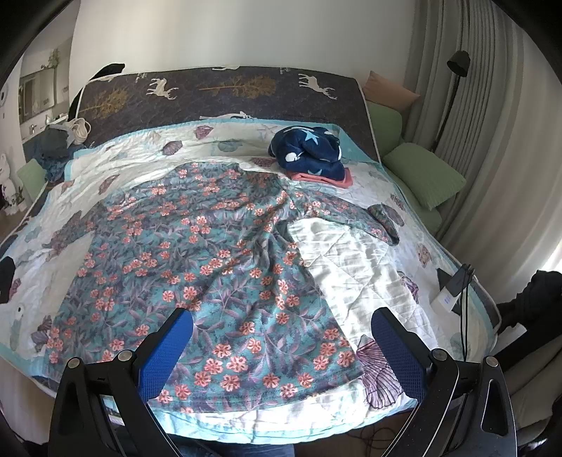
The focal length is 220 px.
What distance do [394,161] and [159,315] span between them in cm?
131.2

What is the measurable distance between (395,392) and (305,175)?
1.667ft

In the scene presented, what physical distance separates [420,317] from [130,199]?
615 mm

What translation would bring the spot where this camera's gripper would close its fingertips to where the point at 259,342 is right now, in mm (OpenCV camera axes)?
(-26, 70, 97)

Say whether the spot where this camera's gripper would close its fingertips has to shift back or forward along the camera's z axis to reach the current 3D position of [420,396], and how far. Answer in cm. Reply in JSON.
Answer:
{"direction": "back", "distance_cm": 7.8}

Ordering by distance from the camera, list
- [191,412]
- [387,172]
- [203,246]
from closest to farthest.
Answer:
[191,412], [203,246], [387,172]

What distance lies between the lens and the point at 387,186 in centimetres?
81.2

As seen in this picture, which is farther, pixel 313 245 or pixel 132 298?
pixel 313 245

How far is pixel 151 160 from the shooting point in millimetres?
734

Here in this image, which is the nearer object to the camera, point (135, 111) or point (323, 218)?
point (323, 218)

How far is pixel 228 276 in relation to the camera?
0.29 m

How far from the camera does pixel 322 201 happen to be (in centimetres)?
43.2

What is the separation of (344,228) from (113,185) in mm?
689

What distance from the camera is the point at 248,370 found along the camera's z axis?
7.90 inches

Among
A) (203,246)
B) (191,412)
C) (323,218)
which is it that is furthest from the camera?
(323,218)

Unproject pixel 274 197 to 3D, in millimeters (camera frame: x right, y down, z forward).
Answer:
(-14, -97, 414)

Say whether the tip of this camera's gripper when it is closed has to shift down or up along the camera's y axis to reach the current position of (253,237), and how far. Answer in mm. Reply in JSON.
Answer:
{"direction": "up", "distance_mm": 52}

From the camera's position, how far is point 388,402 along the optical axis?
0.19m

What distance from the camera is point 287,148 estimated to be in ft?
1.62

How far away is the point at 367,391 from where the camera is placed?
0.651 feet

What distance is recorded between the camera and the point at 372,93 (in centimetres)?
106.5

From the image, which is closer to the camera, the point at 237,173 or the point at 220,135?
the point at 237,173

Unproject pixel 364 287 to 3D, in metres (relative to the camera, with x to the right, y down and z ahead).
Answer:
(0.126, 0.061, 0.311)

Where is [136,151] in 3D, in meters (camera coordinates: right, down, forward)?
(-0.652, -0.427, 0.739)

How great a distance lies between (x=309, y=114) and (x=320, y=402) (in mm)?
1202

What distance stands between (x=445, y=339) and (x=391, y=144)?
1.29 meters

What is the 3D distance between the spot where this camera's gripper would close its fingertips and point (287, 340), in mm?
127
